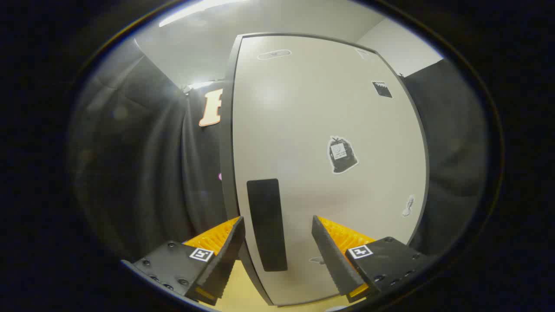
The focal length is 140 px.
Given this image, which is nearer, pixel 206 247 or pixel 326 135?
pixel 206 247

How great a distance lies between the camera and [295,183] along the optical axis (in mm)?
159

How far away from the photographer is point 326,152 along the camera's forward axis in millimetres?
161

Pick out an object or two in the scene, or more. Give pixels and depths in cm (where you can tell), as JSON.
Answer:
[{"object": "yellowish floor", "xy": [243, 290]}, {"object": "black rectangular handle", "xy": [266, 223]}, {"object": "shoe cabinet door", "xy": [321, 129], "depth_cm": 16.4}]

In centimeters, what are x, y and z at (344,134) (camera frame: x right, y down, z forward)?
(8.0, -3.9, 16.4)

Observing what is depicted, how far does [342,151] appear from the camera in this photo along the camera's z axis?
0.530 ft

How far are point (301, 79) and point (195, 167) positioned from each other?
2.708ft

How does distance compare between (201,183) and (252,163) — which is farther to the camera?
(201,183)

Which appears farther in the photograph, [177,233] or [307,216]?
[177,233]

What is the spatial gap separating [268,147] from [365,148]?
125mm

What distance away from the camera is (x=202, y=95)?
29.50 inches

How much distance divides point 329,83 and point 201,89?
96.1cm

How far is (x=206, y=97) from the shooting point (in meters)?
0.750

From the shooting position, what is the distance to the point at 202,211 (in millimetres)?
749

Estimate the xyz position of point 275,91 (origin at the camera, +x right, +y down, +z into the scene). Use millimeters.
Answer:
(-7, -110, 172)

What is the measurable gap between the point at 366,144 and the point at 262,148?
0.445 feet

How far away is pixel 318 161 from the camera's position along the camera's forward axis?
0.161 metres

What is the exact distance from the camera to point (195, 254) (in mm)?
58
